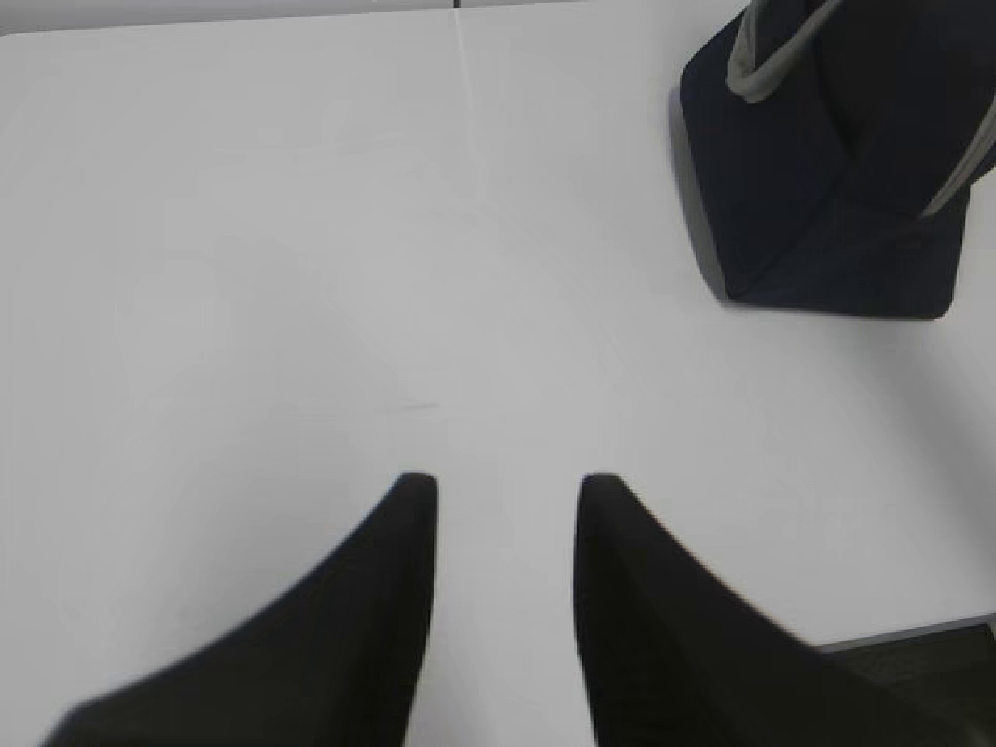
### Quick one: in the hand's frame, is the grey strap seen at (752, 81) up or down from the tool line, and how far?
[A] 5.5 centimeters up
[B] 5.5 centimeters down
[A]

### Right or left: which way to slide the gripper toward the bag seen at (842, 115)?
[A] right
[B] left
[A]

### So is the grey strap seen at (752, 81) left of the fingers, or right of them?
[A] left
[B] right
[B]

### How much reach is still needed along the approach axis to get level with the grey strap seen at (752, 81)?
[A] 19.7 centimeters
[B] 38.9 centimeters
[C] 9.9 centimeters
[B]

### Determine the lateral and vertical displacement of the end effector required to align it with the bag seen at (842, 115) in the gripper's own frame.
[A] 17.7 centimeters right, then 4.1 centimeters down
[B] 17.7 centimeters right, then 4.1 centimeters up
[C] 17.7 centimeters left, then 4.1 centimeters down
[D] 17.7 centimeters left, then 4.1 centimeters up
[B]

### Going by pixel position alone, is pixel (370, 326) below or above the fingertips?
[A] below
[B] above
[B]

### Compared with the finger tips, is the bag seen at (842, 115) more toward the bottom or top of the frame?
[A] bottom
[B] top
[B]

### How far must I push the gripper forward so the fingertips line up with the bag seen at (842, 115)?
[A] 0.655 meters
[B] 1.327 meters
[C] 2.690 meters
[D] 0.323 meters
[D]

